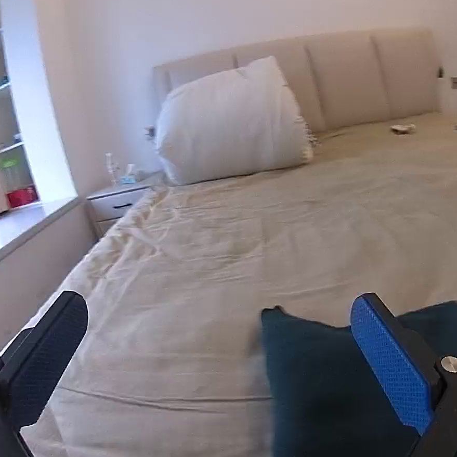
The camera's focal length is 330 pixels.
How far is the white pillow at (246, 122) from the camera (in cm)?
134.6
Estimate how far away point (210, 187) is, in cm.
123.7
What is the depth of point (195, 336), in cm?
41.6
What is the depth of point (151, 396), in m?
0.318
